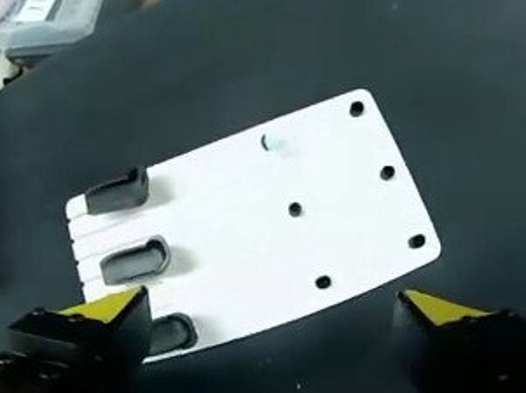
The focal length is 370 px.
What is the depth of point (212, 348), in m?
0.268
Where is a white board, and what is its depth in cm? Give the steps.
Location: (243, 269)
Edge pixels: (213, 144), (283, 323)
Size in pixels = sqrt((283 - 213)**2 + (323 - 144)**2) = 192 px
Actual size ~ 15.8 cm
Depth = focal length * actual size / size in pixels = 370 * 15.8 / 192 = 30.4 cm
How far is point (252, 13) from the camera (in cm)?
36.6
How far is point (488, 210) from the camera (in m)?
0.282
